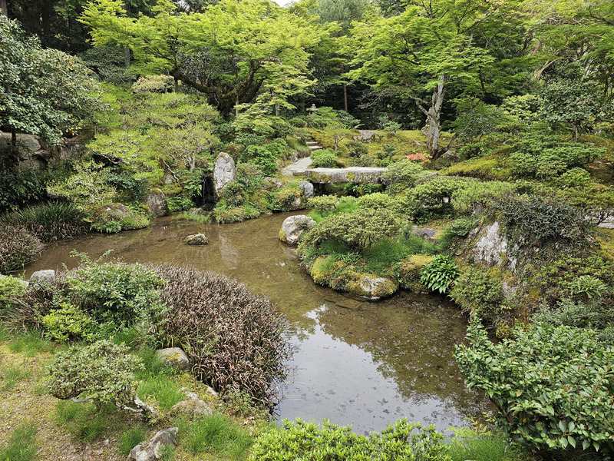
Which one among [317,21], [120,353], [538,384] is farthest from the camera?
[317,21]

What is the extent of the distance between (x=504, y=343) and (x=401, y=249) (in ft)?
18.9

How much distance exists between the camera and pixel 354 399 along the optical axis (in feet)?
16.1

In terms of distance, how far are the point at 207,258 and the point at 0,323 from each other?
5.65 meters

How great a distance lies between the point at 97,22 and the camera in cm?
1538

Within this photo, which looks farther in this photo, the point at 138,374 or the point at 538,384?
the point at 138,374

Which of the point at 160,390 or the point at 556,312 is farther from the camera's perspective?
the point at 556,312

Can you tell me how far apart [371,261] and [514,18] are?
12.1 meters

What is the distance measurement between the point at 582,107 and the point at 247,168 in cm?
1221

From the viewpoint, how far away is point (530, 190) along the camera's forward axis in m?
8.19

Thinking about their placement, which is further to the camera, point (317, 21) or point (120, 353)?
point (317, 21)

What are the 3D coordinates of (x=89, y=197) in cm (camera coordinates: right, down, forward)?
(-841, -129, 1186)

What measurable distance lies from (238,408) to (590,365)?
3958 mm

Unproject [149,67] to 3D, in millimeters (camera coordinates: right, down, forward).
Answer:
(-9119, -9430, 17734)

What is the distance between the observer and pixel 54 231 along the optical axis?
11.0 metres

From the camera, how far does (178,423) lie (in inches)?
141

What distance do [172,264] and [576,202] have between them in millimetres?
10392

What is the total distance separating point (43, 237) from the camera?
10711 millimetres

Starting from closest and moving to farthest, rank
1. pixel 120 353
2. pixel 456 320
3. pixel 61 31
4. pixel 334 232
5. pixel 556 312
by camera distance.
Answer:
pixel 120 353, pixel 556 312, pixel 456 320, pixel 334 232, pixel 61 31

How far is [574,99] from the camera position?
853 centimetres

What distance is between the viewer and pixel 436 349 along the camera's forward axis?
19.6 feet

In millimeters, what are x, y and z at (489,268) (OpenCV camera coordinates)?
(4158, 867, 6996)

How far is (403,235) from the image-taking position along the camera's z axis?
926 centimetres
